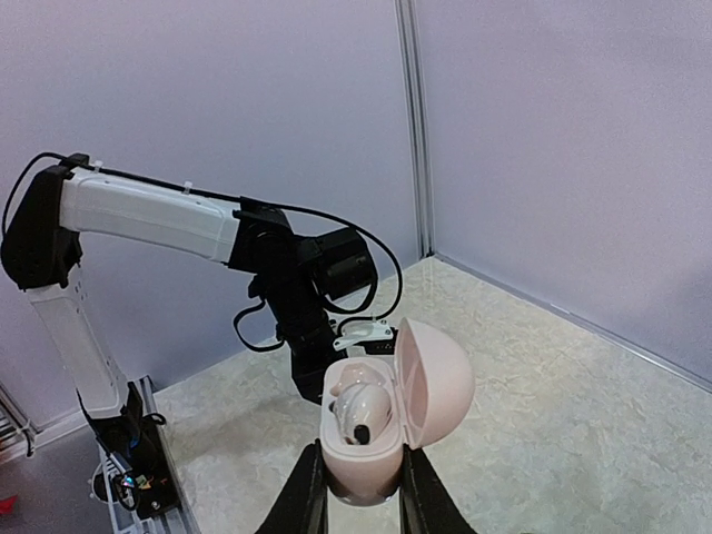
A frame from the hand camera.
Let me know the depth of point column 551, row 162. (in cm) 60.3 cm
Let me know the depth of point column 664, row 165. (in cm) 42.6 cm
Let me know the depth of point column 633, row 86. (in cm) 41.9 cm
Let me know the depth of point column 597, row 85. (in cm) 46.8 cm
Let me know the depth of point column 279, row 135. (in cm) 66.1 cm
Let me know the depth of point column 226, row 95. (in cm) 57.6 cm
